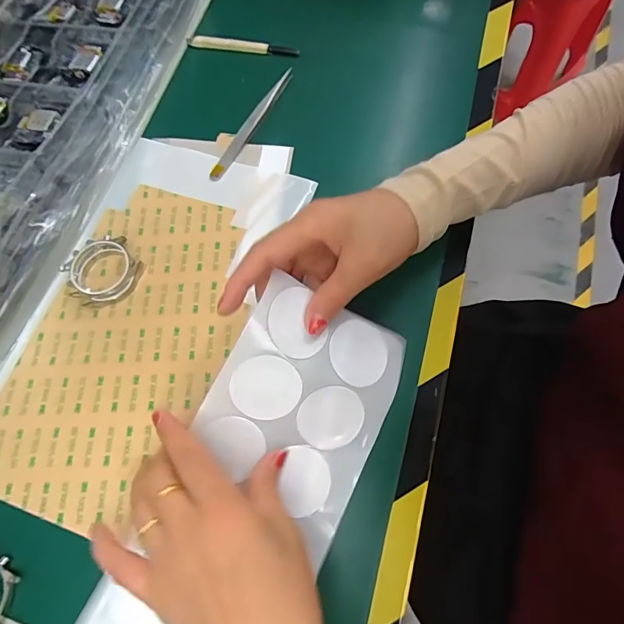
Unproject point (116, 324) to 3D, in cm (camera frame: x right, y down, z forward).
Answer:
(-14.8, 0.9, 31.0)

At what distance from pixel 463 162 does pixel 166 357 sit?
240mm

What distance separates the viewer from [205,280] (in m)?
0.317

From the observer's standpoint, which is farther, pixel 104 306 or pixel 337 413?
pixel 104 306

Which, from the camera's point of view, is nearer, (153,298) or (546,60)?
(153,298)

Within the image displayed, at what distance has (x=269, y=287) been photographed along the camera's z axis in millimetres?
244

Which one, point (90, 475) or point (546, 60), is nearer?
point (90, 475)

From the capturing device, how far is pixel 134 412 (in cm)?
28.7

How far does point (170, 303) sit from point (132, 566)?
172 mm

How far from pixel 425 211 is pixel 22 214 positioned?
29.1 centimetres

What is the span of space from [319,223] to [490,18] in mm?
346

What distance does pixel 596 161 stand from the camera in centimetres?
28.9

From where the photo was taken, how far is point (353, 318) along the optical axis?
26.8 cm

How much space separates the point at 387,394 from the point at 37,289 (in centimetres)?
30.4

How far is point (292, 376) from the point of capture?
9.80 inches

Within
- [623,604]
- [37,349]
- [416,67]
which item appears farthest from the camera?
[416,67]

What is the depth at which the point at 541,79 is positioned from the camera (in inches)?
47.85

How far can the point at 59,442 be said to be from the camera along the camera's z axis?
28.3 centimetres

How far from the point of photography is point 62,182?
1.046ft

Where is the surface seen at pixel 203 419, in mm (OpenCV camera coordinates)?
(-66, 65, 248)

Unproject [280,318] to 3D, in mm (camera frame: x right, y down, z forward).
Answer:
(-19, 4, 245)

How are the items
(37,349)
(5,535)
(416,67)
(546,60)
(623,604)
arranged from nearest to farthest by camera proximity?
1. (623,604)
2. (5,535)
3. (37,349)
4. (416,67)
5. (546,60)

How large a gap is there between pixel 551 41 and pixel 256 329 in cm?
130.2
